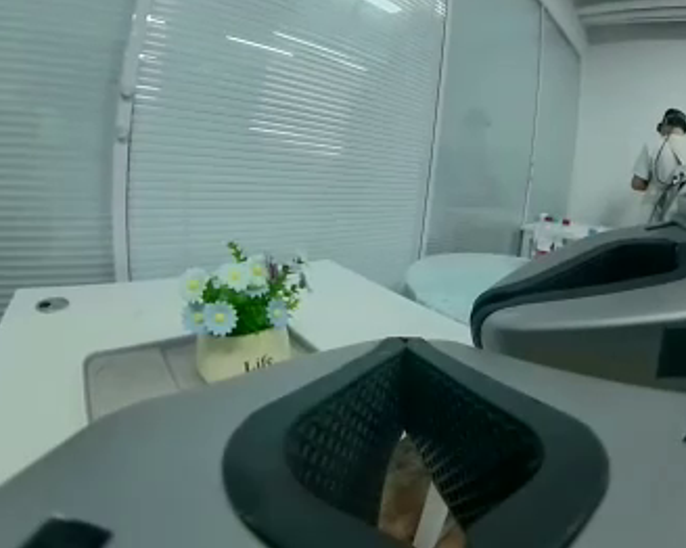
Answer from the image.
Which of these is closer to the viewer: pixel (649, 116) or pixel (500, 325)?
pixel (500, 325)
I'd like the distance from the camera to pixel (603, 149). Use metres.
2.129
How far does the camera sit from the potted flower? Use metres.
0.392
